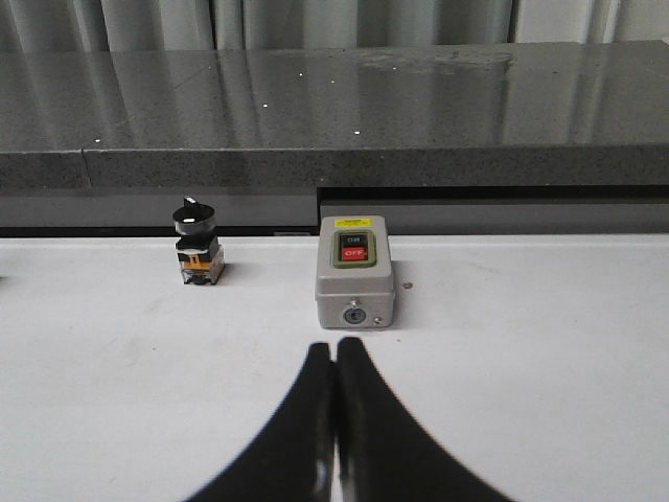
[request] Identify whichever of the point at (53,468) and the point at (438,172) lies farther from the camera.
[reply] point at (438,172)
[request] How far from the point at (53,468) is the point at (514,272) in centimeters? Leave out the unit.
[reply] 37.5
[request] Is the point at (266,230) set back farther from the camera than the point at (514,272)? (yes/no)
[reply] yes
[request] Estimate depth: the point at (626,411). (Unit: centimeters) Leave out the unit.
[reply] 31.8
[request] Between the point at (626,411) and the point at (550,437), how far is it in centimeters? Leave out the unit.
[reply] 5.6
